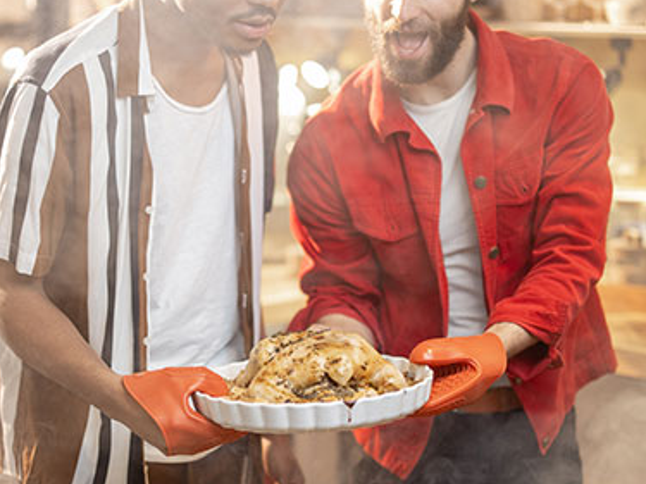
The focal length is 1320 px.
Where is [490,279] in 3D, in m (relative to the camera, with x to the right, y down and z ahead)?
(0.25, 0.06, 1.96)

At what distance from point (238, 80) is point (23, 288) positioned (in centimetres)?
46

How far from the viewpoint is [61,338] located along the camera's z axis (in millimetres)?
1603

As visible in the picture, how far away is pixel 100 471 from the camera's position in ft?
5.82

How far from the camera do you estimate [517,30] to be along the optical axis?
280cm

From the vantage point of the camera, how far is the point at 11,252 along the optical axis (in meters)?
1.61

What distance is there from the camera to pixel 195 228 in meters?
1.84

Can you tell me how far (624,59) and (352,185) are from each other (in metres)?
1.09

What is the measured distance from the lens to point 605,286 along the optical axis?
8.68 ft

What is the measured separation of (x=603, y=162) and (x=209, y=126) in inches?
24.6

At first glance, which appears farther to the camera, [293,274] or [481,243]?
[293,274]

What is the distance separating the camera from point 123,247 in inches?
69.5

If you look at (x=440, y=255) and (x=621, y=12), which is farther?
(x=621, y=12)

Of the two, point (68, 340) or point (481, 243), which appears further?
point (481, 243)

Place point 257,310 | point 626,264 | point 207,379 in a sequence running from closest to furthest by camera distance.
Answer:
1. point 207,379
2. point 257,310
3. point 626,264

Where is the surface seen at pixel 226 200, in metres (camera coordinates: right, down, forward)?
(-0.14, -0.06, 1.87)

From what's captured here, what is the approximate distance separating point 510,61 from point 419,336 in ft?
1.45

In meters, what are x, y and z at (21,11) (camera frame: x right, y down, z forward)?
(-0.65, -0.50, 2.82)

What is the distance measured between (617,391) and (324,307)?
29.0 inches

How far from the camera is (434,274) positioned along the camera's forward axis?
1986mm

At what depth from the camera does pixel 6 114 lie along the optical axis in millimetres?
1678

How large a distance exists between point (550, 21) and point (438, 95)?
2.75 ft

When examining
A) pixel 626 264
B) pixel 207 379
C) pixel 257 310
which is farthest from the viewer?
pixel 626 264
